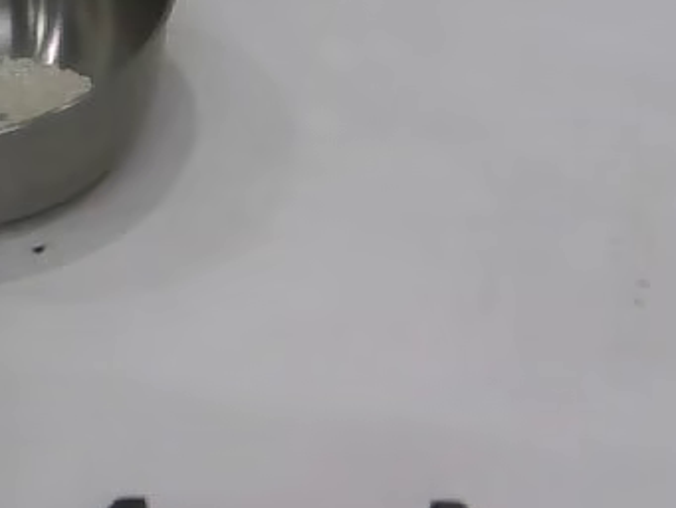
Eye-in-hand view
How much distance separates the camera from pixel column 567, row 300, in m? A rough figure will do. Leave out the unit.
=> 0.42
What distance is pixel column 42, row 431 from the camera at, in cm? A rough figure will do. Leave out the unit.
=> 37
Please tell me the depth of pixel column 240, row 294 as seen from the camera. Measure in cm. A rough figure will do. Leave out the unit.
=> 42
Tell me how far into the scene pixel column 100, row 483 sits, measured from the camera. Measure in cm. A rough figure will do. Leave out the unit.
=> 35
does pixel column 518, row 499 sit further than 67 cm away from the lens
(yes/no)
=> no
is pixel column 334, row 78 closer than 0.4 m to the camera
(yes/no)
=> no
